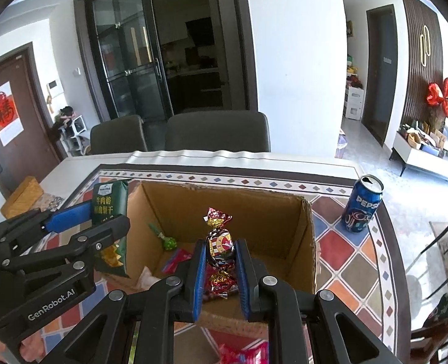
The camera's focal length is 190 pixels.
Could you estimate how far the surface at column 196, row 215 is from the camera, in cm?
26.6 cm
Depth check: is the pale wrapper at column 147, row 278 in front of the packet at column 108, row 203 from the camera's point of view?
No
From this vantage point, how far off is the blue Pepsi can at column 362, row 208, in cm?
26.4 cm
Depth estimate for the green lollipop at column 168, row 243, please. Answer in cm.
30.5 cm
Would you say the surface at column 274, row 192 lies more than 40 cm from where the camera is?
No
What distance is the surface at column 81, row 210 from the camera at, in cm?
13.5 cm
